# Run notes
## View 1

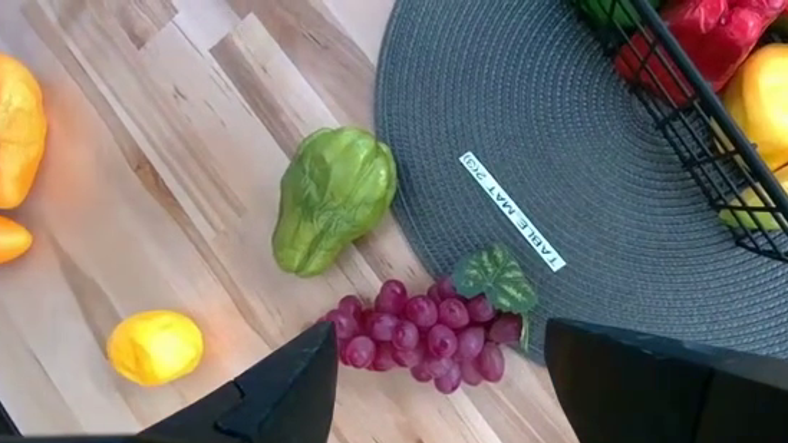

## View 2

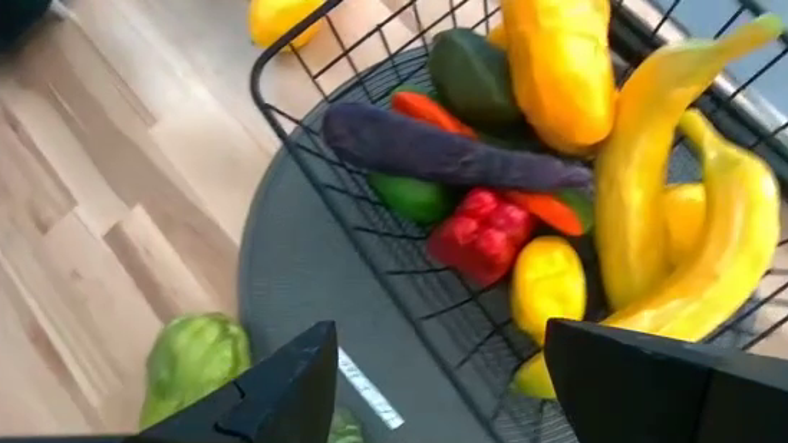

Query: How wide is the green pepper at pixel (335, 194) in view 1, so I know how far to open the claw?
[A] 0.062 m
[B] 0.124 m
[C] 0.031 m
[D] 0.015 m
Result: [A]
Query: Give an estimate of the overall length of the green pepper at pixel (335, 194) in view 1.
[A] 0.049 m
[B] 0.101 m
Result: [B]
